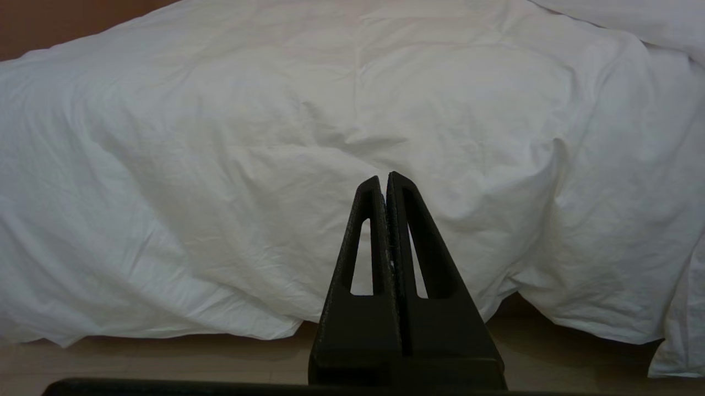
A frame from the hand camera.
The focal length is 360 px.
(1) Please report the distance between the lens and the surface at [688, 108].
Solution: 49.0 cm
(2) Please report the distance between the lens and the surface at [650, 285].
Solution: 54.5 cm
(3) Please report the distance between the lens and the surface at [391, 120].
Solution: 51.6 cm
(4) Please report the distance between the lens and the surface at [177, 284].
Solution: 59.2 cm
